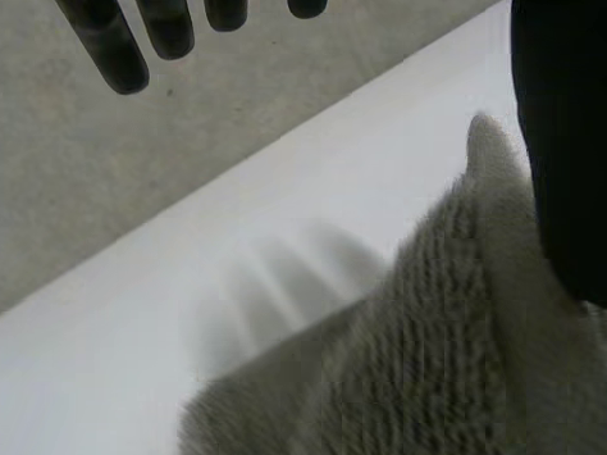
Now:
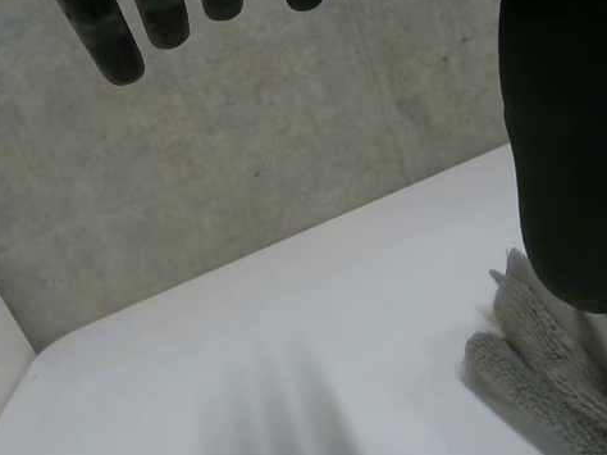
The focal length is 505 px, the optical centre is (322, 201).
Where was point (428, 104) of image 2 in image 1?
out of view
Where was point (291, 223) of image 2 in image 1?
[228, 151]
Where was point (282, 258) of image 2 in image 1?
[222, 192]
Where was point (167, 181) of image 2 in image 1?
[46, 116]
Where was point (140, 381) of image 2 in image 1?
[26, 392]
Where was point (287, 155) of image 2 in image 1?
[206, 61]
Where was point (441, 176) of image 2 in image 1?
[406, 63]
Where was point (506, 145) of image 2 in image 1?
[477, 17]
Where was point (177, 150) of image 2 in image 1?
[51, 71]
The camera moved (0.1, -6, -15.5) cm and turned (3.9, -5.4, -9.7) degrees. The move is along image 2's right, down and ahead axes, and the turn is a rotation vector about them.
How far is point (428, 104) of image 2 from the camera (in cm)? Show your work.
Same point in image 1: out of view, so can't triangulate
Depth ≈ 72.2 cm
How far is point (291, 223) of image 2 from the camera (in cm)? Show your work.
Same point in image 1: (228, 151)
Lens distortion: small
Corrected for the turn = (228, 151) rotated by (-3.9, 5.4, 9.7) degrees = (283, 175)
Disparity in y = 175 - 223 = -48 px
Pixels from centre = 175 - 201 = -26 px
Depth = (focal length · move down - pixels from centre · move ahead) / disparity = (505 · (-6) - (-26) · (-15.5)) / (-48) = (-3030 - 403) / (-48) = -3433 / (-48) = 71.5 cm
